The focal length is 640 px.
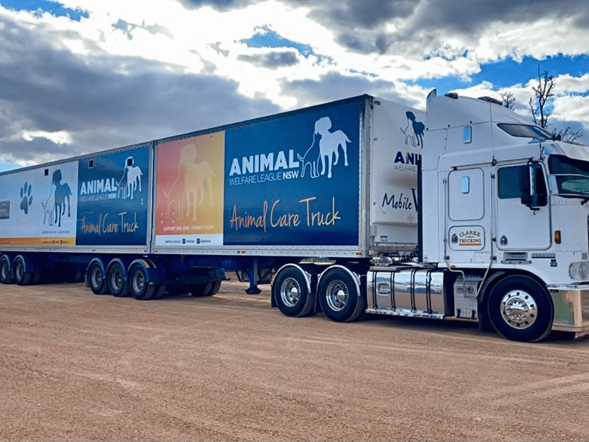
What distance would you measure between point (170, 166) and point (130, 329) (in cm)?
637

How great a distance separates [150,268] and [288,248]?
5.66m

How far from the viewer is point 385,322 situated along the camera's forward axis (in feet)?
41.7

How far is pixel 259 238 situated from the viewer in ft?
46.4

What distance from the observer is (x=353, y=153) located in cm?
1223

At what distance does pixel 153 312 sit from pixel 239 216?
9.48 feet

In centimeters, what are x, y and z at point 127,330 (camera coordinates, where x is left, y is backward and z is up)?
(294, -1138, -194)

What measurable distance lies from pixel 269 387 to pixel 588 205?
6.04 meters

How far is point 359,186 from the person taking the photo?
12060mm

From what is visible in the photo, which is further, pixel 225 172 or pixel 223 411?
pixel 225 172

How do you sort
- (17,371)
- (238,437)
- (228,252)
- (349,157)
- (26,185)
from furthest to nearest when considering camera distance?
(26,185)
(228,252)
(349,157)
(17,371)
(238,437)

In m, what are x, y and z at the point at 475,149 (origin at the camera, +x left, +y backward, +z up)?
(-3.08, -10.91, 1.22)

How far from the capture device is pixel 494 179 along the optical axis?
10.5 meters

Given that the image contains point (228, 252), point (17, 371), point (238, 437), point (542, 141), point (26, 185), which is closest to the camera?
point (238, 437)

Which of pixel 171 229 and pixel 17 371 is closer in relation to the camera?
pixel 17 371

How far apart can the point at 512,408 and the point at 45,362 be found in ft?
18.8

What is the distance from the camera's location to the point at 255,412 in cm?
583

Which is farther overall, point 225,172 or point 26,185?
point 26,185

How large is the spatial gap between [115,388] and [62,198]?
52.3ft

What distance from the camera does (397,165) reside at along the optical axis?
1250 cm

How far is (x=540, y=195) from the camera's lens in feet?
32.2

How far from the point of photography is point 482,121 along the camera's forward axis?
10903mm

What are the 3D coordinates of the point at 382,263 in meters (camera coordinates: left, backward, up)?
(-1.68, -12.22, -0.81)
